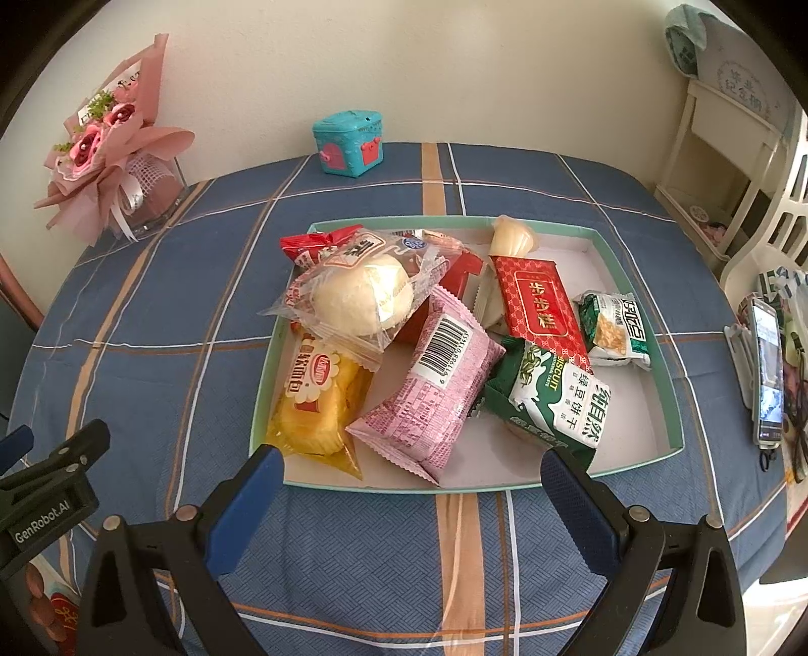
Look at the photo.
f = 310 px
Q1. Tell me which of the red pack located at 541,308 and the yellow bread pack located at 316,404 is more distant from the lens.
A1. Probably the red pack.

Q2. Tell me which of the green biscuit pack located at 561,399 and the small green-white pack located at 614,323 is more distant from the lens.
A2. Probably the small green-white pack.

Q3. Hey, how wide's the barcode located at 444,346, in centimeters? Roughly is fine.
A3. It measures about 2 cm.

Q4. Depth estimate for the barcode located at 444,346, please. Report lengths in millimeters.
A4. 168 mm or so.

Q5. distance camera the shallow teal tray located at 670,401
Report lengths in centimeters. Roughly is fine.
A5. It's roughly 17 cm from the lens.

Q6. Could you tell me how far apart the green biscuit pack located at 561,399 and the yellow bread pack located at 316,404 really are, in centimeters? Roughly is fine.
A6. About 13 cm.

